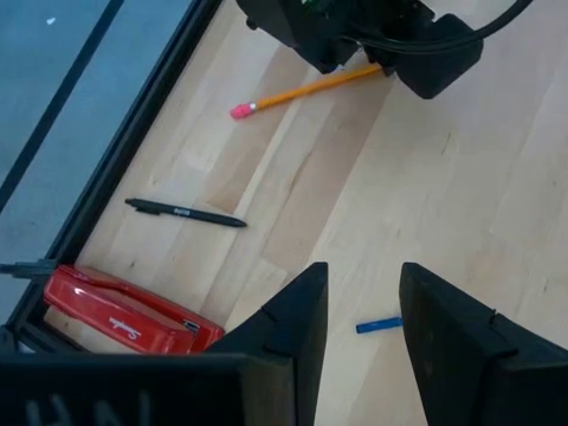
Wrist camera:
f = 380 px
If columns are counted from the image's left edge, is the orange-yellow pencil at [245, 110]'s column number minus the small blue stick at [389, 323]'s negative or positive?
negative
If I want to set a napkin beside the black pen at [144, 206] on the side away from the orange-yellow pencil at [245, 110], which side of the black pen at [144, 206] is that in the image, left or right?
left
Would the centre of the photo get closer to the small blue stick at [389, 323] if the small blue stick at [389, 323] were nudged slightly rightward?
no
